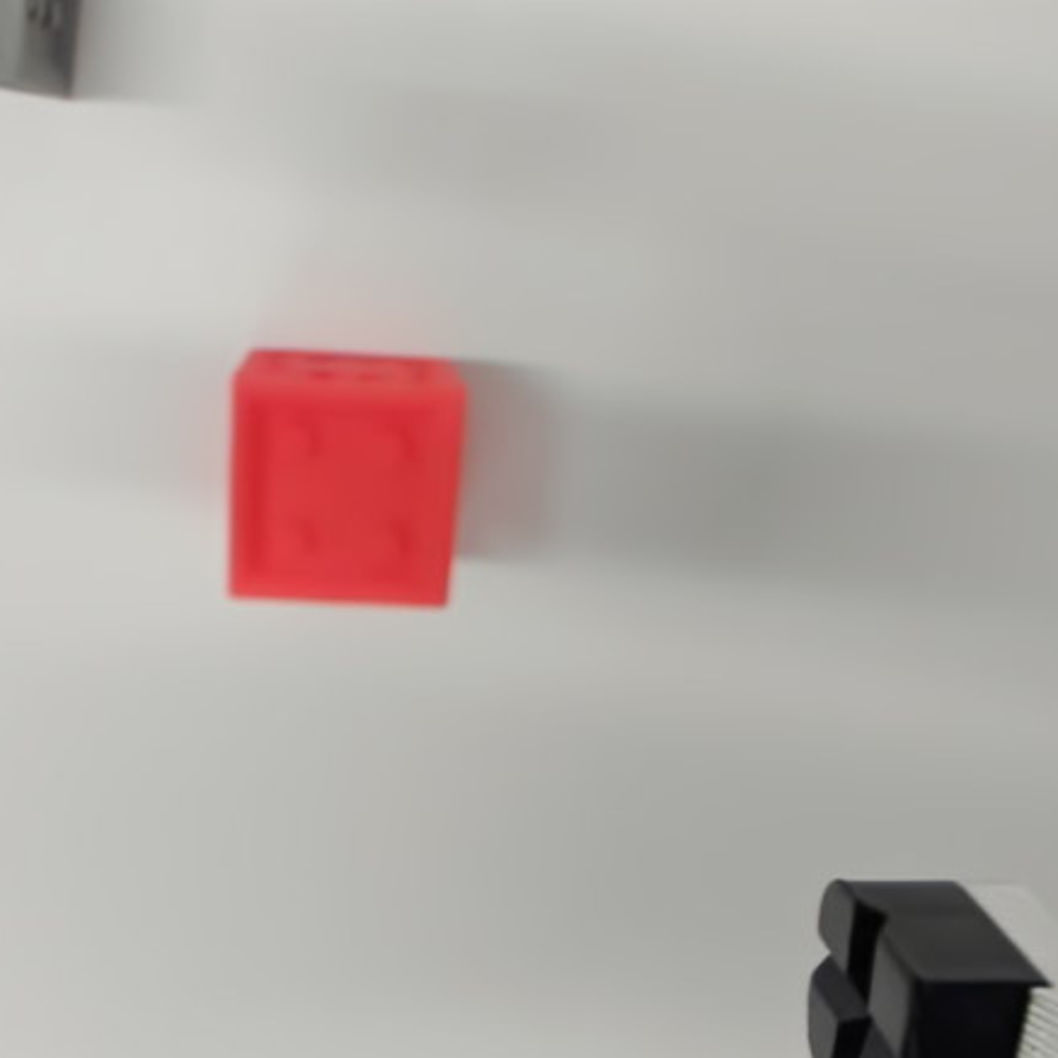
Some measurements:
Measured side to side, is the red soft cube at pixel (x=347, y=456) larger than 2.5 cm? Yes.
Between the red soft cube at pixel (x=347, y=456) and the grey cube at pixel (x=13, y=44), what's the distance? ~11.2 cm.
How far away does the grey cube at pixel (x=13, y=44) sit from the point where this was shot? ~25.9 cm.
Where along the depth axis is the red soft cube at pixel (x=347, y=456), counting from the camera? ~28.3 cm.
